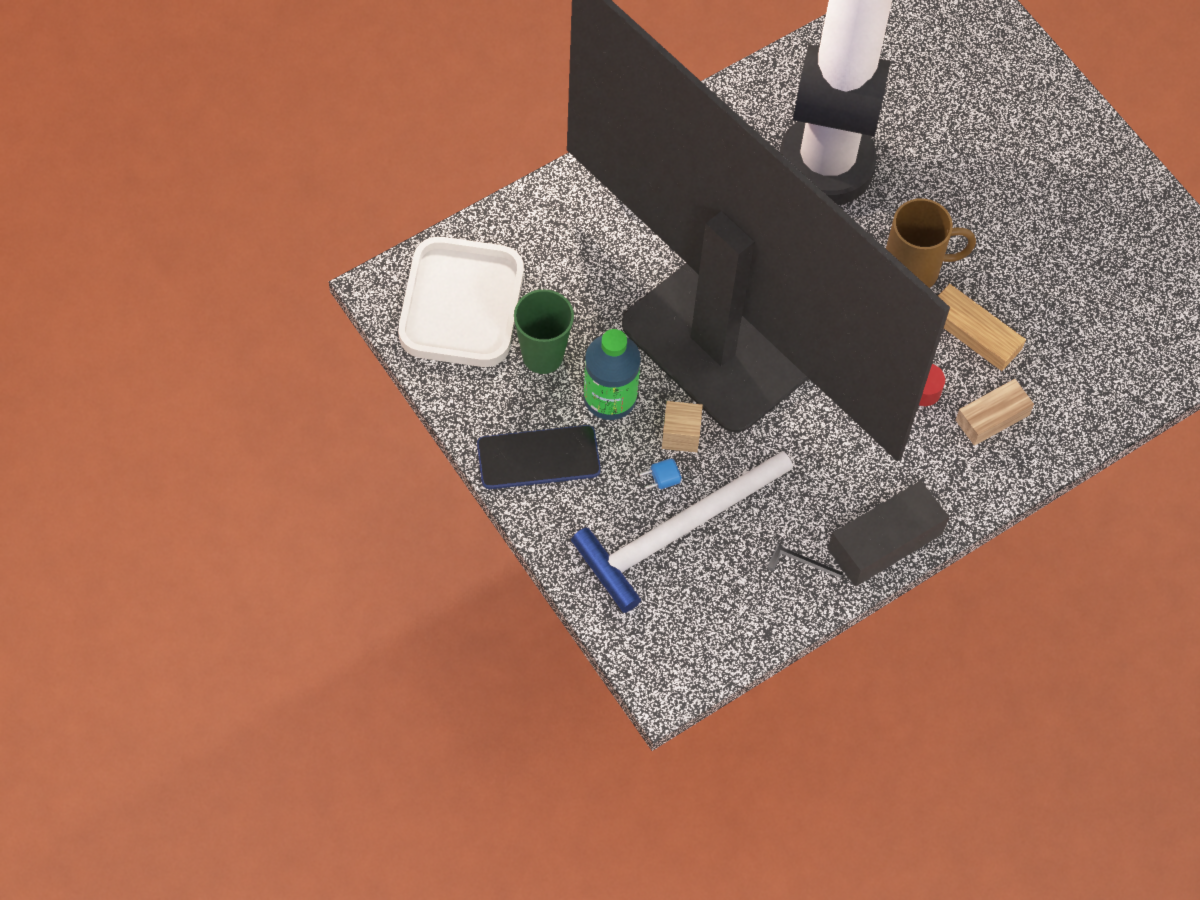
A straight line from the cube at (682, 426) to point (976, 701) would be 98 cm long.
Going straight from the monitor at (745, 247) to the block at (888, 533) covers 39 cm.
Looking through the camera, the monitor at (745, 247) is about 280 cm away.
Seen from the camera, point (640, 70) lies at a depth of 276 cm.
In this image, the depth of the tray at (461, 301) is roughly 307 cm.
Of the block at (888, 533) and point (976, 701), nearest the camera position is the block at (888, 533).
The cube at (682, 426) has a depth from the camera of 296 cm.
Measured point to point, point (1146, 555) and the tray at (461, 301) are 132 cm apart.
